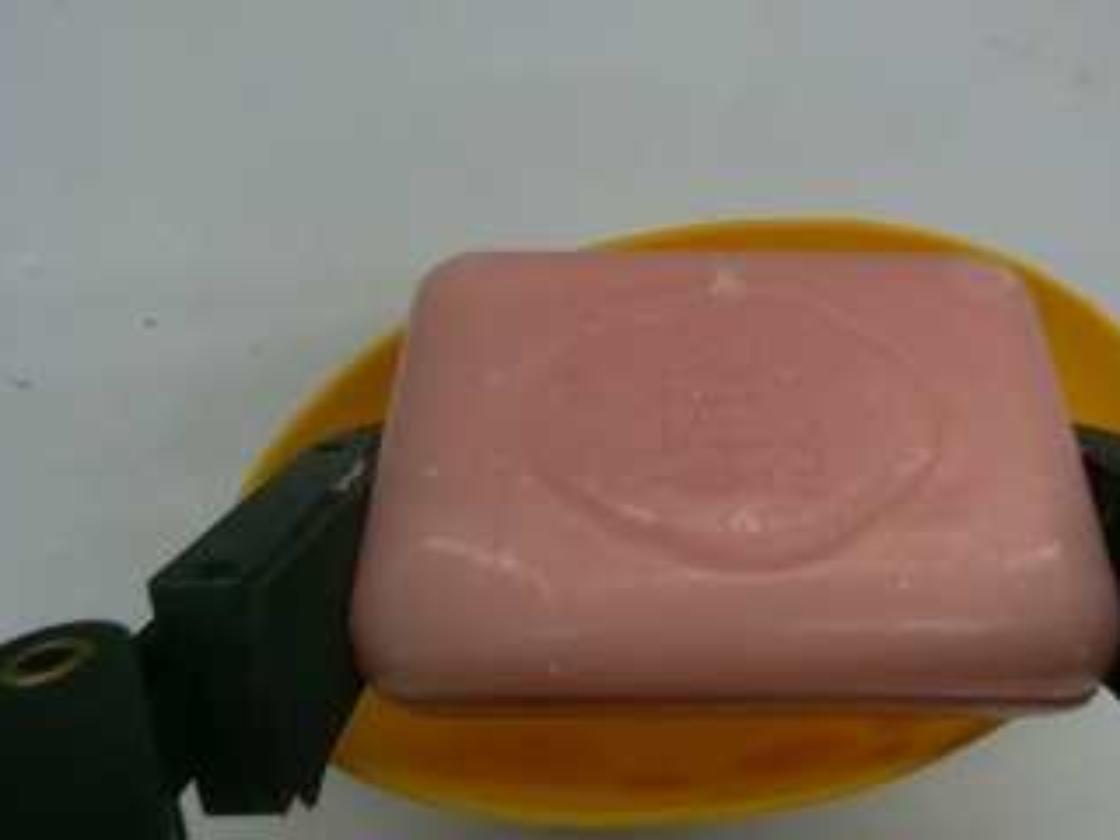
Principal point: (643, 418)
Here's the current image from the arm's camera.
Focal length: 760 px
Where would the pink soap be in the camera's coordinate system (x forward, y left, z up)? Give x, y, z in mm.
73, -9, -8

